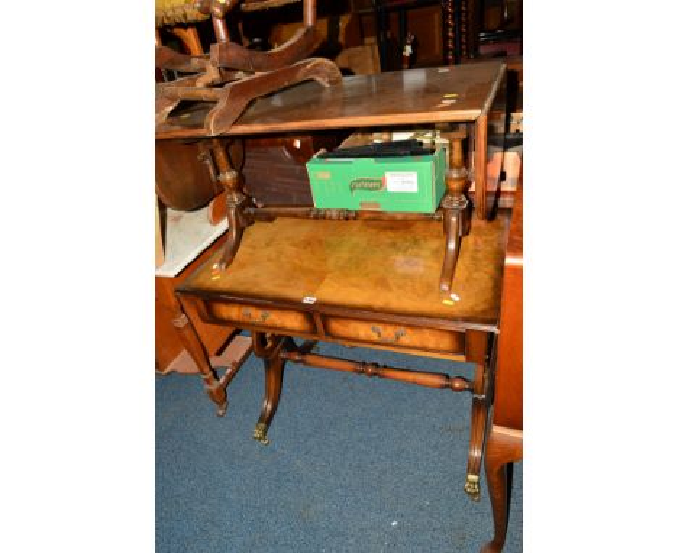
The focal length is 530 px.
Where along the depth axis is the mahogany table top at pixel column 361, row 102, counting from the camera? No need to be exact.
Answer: 123 cm
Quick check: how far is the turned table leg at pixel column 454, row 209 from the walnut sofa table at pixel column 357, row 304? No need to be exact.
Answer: 33 cm
